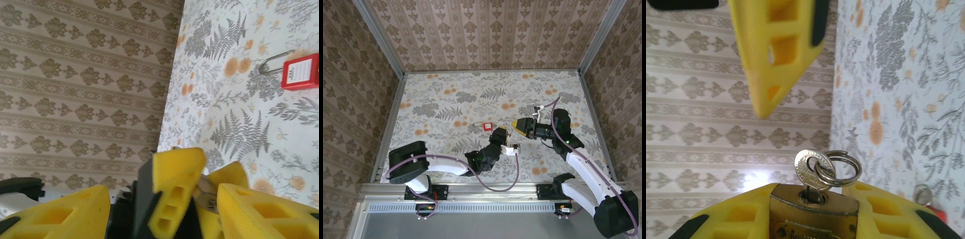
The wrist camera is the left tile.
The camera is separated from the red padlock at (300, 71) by ten inches.
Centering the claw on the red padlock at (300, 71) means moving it seven inches right and one inch up.
